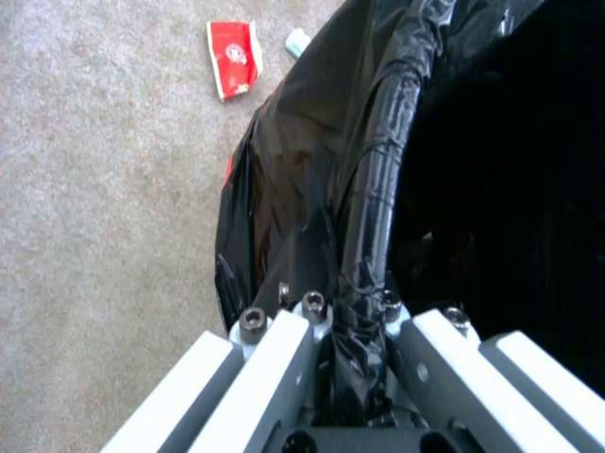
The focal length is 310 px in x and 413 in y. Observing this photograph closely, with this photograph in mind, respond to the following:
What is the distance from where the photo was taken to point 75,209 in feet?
1.357

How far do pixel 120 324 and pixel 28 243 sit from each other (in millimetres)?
134

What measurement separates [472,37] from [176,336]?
16.26 inches

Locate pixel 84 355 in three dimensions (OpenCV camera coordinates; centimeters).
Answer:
(-25.7, 11.6, 36.1)

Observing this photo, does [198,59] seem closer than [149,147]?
No

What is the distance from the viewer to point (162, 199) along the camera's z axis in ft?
1.559

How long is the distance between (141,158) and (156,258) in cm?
13.1

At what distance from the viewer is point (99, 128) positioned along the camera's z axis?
1.545ft

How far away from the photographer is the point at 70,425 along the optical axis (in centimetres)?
33.7

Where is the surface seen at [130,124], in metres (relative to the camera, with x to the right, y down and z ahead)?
(-0.277, -0.122, 0.495)

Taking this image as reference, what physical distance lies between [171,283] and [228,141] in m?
0.231

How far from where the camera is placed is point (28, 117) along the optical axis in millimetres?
437

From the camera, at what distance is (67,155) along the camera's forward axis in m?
0.436

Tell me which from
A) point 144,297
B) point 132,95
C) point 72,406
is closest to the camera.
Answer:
point 72,406

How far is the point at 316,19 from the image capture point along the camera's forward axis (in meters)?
0.879

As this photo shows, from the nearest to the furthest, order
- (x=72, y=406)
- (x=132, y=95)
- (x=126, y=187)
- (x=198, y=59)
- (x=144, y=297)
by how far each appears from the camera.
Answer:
(x=72, y=406)
(x=144, y=297)
(x=126, y=187)
(x=132, y=95)
(x=198, y=59)

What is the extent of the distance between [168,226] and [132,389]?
174 millimetres

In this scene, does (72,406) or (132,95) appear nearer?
(72,406)

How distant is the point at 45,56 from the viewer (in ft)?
1.597

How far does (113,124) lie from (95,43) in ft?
0.454

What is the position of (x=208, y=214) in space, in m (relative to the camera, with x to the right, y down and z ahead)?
(-0.152, -0.014, 0.502)

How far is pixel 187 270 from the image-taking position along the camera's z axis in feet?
1.489

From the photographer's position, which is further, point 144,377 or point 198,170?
point 198,170
